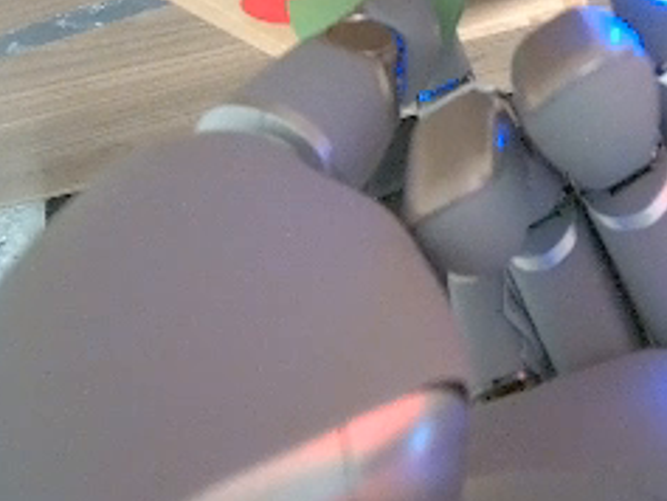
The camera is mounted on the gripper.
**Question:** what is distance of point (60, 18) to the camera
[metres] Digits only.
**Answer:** 0.357

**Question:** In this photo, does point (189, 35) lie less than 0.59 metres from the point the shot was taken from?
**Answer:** Yes

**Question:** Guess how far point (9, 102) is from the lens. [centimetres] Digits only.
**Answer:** 46.6

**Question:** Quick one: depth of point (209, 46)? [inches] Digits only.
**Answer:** 15.5

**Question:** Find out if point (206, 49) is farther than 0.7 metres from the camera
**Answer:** No

